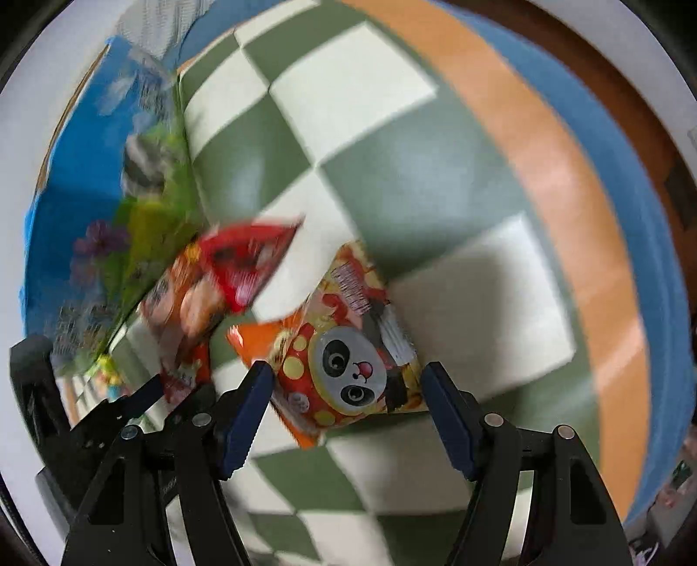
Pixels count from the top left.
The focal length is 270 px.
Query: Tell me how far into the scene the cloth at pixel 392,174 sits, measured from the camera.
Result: 13.6 cm
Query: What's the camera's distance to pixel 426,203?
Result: 13.3 cm
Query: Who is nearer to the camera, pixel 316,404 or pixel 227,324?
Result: Pixel 316,404
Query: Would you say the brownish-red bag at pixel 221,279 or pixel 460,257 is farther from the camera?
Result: The brownish-red bag at pixel 221,279
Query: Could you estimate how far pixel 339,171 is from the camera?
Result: 14.2 cm
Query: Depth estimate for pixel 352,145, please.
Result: 13.8 cm
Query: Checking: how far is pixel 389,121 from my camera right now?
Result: 13.1 cm
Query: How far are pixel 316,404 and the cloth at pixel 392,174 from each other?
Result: 12.3 cm
